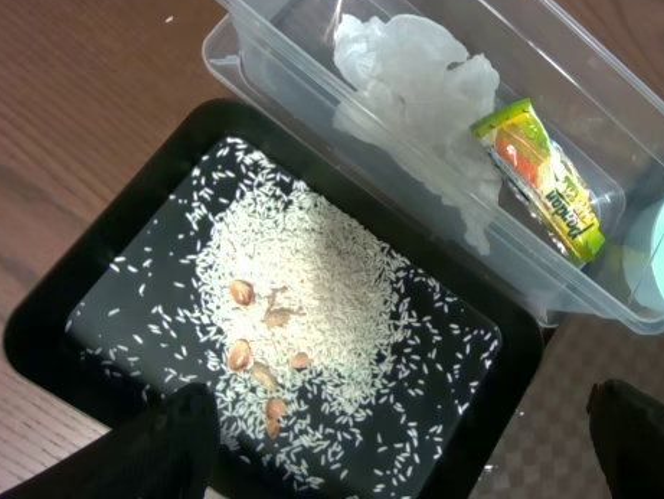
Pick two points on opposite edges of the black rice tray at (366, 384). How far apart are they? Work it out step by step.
Real size: about 28.6 cm
Edges: (99, 218), (484, 461)
Apparent size = sqrt((484 - 99)^2 + (461 - 218)^2) = 455 px
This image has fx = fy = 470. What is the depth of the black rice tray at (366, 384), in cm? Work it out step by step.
Depth = focal length * real size / apparent size = 470 * 28.6 / 455 = 29.5 cm
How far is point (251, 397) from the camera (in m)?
0.30
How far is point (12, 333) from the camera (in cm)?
25.1
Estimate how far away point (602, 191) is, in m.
0.38
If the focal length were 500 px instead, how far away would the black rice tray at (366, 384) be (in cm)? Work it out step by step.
Depth = focal length * real size / apparent size = 500 * 28.6 / 455 = 31.4 cm
